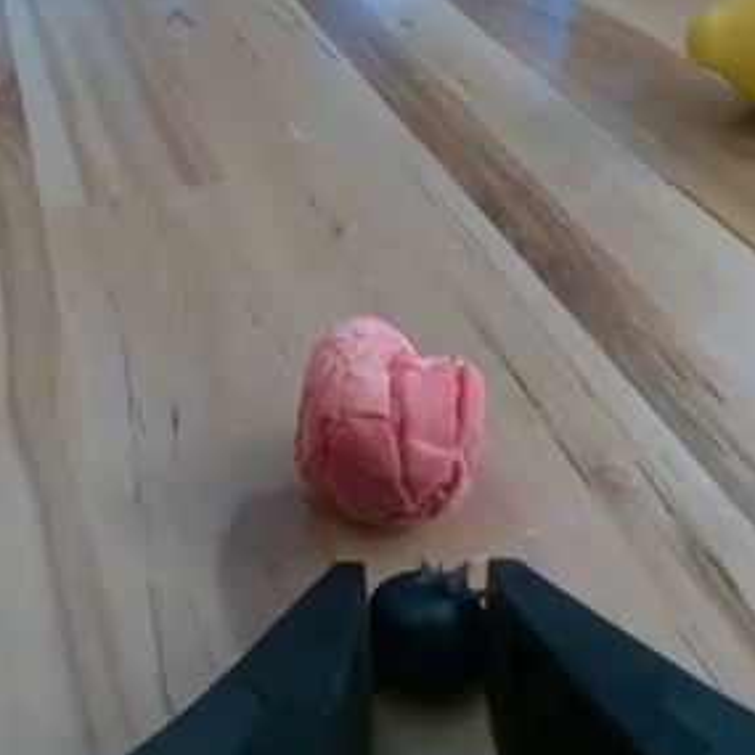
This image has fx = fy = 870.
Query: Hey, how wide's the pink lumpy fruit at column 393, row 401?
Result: Roughly 2.4 centimeters.
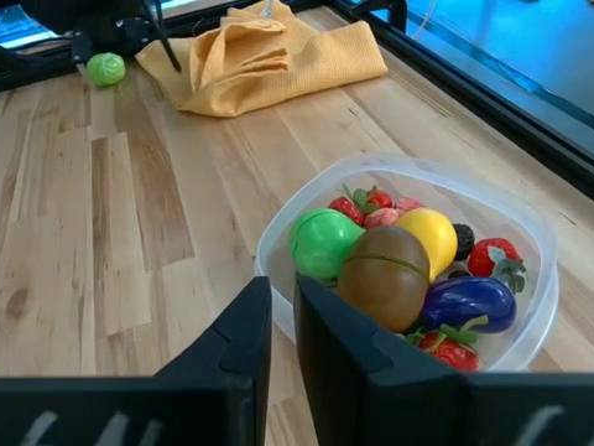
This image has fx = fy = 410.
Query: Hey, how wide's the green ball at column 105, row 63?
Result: Roughly 5.3 centimeters.
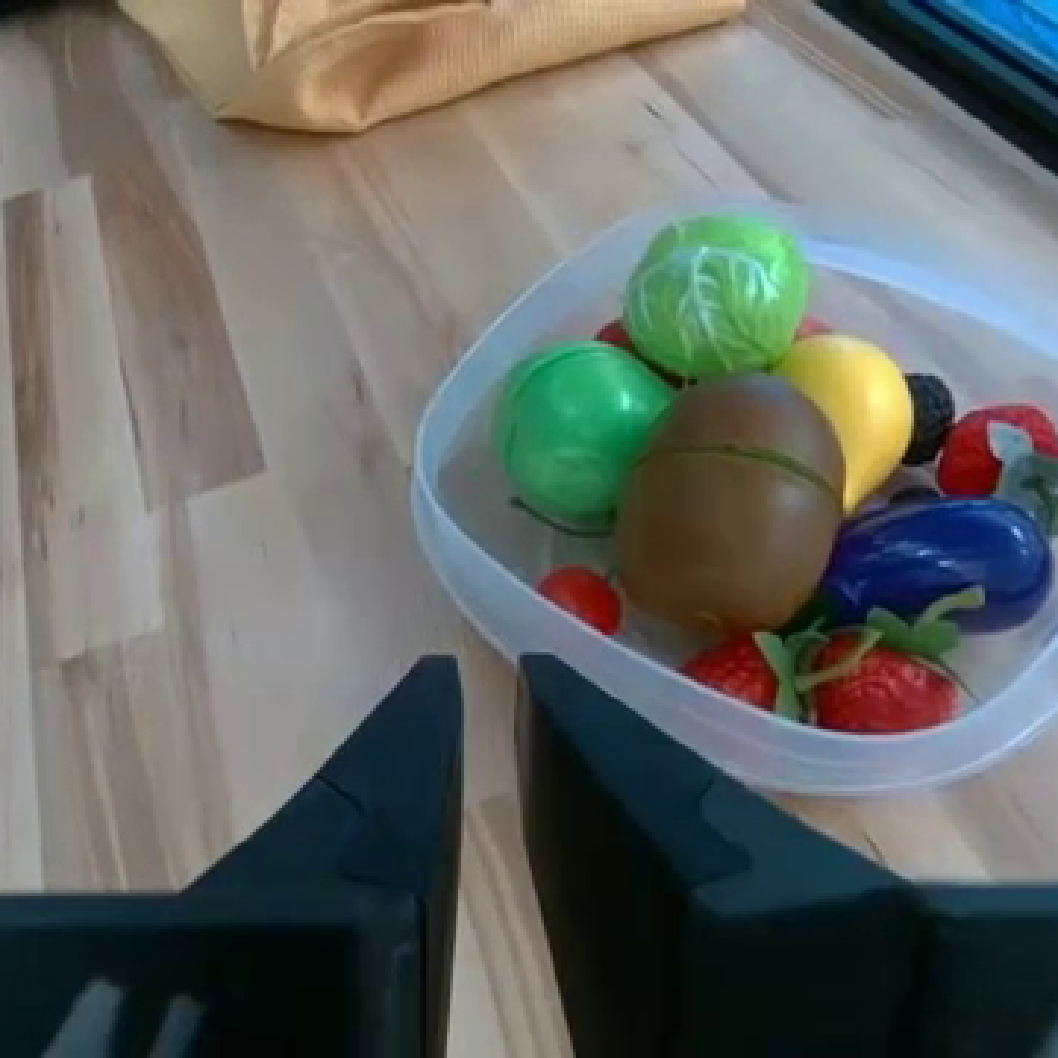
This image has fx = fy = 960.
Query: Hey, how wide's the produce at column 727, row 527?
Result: Roughly 4.8 centimeters.
